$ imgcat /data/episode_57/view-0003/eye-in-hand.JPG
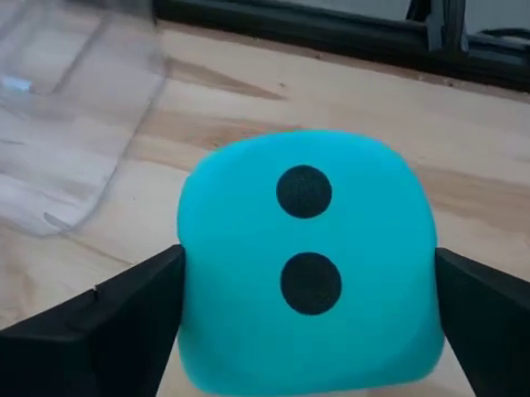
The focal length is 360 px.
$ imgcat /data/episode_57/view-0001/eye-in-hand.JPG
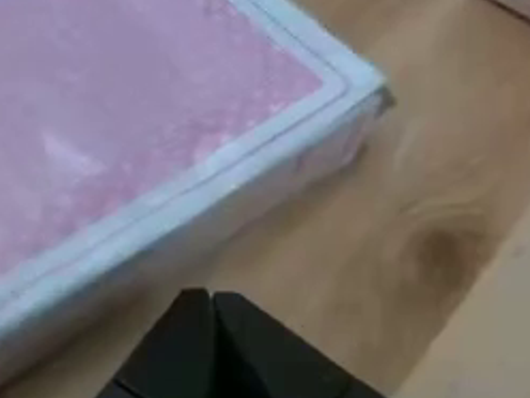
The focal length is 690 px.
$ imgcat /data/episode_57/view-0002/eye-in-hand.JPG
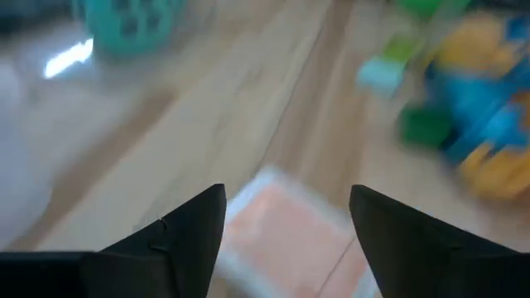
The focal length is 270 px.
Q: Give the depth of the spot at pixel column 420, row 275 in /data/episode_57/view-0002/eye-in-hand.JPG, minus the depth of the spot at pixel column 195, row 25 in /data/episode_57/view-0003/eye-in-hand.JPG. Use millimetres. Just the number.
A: -203
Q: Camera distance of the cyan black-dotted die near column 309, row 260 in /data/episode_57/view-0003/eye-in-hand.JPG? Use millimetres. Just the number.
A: 102
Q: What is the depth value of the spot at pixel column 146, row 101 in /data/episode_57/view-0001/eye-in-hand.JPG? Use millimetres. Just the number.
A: 110
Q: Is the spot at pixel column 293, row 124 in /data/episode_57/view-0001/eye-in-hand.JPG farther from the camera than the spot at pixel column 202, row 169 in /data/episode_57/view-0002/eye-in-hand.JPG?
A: No
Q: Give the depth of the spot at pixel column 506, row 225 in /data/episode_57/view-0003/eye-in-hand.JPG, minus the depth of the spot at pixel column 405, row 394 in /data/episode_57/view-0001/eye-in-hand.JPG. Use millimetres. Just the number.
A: 75
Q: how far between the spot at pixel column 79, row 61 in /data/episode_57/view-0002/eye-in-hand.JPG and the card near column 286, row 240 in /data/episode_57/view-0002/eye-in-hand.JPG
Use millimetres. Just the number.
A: 289
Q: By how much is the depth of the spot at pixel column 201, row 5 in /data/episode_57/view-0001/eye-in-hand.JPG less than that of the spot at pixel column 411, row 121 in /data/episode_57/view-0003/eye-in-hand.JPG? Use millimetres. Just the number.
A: 97
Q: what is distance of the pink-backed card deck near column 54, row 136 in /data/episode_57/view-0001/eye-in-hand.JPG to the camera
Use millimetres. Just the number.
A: 102
